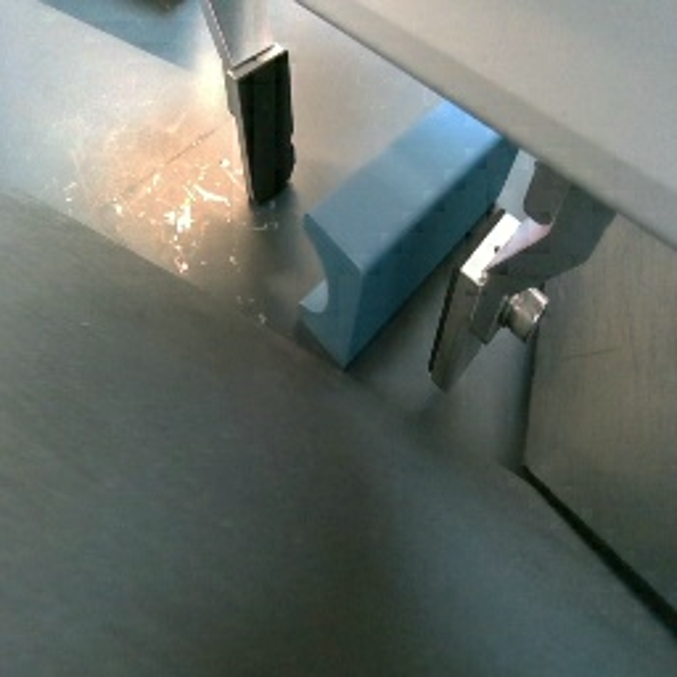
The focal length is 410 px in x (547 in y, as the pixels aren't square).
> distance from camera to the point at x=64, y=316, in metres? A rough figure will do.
From the viewpoint of this photo, the point at x=64, y=316 is 0.08 metres away.
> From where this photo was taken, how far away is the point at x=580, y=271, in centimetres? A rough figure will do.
The distance between the lens and the point at x=580, y=271 is 14 centimetres.
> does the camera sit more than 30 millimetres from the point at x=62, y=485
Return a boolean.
true
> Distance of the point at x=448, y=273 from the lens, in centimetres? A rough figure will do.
The range from the camera to the point at x=448, y=273 is 16 centimetres.
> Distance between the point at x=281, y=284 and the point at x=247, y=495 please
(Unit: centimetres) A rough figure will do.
The point at x=281, y=284 and the point at x=247, y=495 sit about 10 centimetres from each other.
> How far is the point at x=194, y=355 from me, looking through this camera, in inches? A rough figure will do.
The range from the camera to the point at x=194, y=355 is 4 inches.
